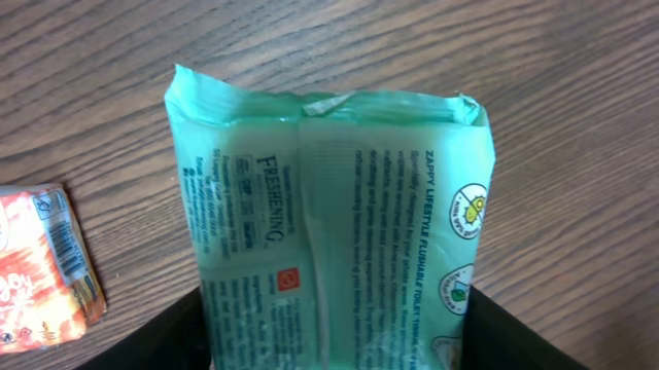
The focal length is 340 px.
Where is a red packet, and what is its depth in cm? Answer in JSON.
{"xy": [51, 296], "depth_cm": 15.4}
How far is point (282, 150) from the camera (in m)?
0.069
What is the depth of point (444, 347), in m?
0.080
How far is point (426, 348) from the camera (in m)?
0.080
